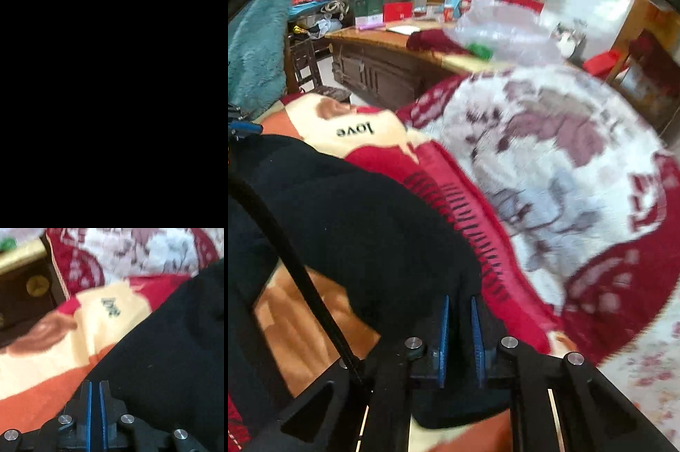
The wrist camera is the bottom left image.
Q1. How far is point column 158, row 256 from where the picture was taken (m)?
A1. 0.380 m

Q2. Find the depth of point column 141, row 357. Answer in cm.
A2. 19.0 cm

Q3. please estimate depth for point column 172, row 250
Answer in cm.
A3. 39.1 cm

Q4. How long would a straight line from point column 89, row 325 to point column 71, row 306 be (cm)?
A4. 6.7 cm

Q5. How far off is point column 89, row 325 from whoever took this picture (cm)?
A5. 23.7 cm

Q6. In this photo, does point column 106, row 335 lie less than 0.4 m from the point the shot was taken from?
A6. Yep

